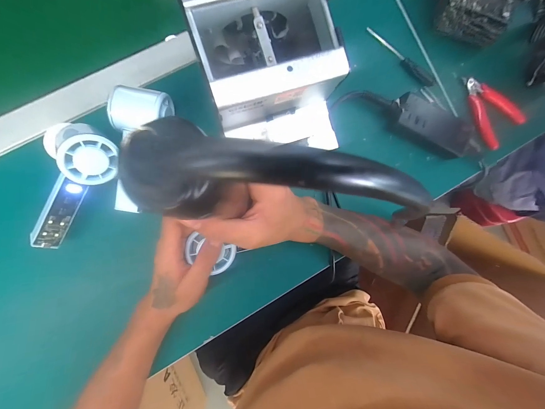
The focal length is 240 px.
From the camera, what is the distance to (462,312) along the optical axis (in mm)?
244

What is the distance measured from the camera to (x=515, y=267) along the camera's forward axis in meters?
0.730

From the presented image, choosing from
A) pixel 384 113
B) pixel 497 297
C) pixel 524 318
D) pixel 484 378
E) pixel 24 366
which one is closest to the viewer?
pixel 484 378

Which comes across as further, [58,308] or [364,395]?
[58,308]

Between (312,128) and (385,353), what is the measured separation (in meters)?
0.264

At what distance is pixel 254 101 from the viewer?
20.9 cm

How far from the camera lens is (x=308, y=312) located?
0.505m

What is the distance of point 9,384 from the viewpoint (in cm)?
60.3

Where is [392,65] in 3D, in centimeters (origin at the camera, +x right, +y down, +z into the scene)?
(18.9, -22.0, 38.1)

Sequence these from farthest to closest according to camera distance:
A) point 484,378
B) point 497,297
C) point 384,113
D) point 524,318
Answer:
point 384,113 > point 497,297 > point 524,318 > point 484,378

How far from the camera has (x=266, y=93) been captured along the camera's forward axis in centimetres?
20.5

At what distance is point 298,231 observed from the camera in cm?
25.2

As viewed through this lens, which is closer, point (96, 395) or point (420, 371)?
point (420, 371)

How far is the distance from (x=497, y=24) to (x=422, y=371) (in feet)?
1.507

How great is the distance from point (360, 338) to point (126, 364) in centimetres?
27.7

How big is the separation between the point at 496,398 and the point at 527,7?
1.881 feet

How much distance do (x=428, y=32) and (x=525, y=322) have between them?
40.1cm

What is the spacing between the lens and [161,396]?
741 mm

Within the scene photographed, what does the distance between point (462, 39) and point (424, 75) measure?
0.275ft

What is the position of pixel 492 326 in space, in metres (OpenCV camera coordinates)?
(0.202, 0.111, 0.221)

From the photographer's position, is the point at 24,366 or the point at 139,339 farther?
the point at 24,366

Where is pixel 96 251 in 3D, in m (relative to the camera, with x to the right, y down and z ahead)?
(-0.545, 0.144, 0.745)

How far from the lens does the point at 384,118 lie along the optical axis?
352 mm
